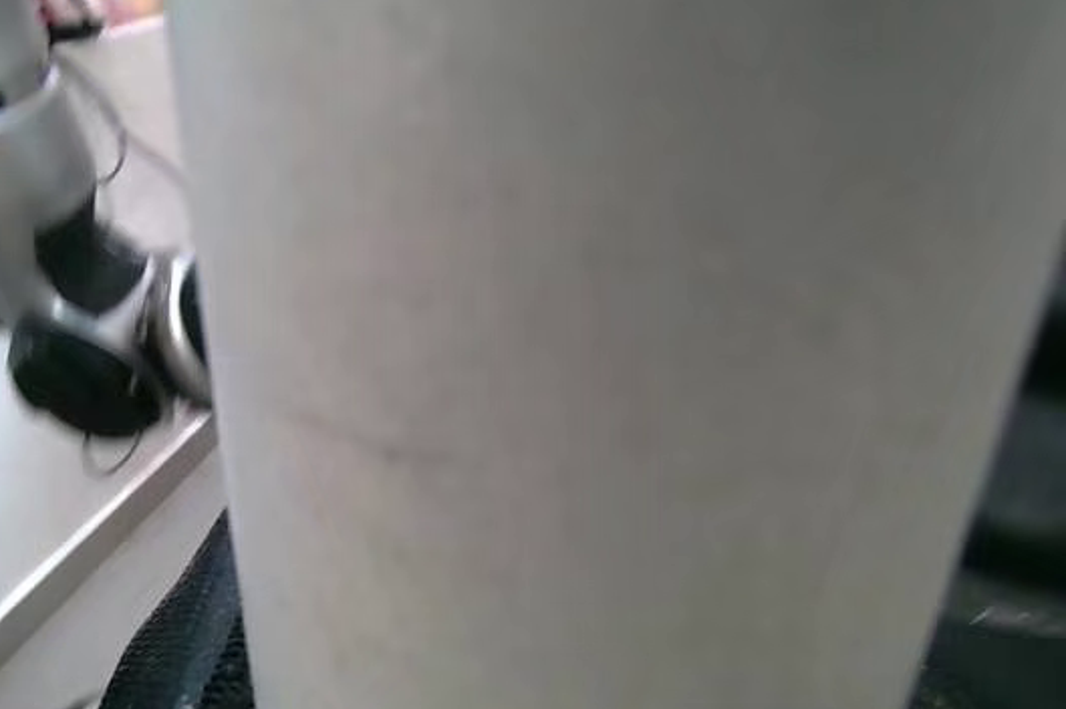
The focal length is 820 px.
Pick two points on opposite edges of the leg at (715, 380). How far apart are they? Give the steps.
True size ≈ 5.1 cm
Endpoints: (214, 380), (1016, 380)
Apparent size = 1016 − 214 = 802 px
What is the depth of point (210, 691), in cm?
6.2
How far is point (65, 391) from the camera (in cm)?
35.5
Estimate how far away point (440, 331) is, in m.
0.045
